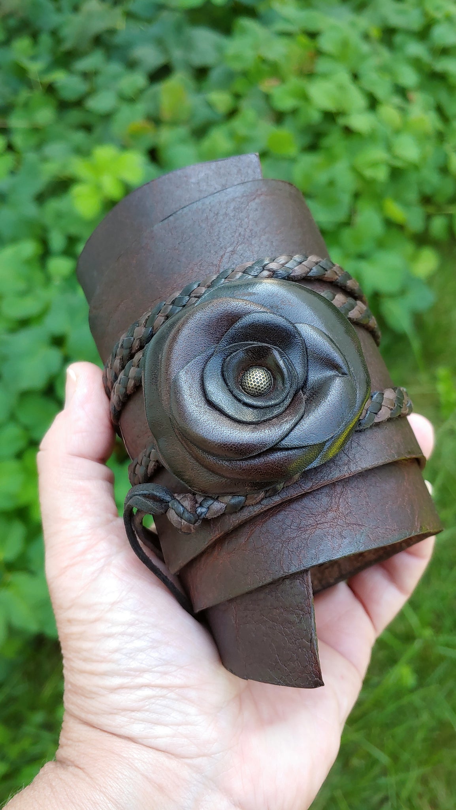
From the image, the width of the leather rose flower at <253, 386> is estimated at 54 millimetres.
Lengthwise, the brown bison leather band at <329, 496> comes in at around 143 millimetres.
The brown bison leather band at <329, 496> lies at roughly 200 millimetres from the camera.
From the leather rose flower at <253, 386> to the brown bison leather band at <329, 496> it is 37 millimetres.
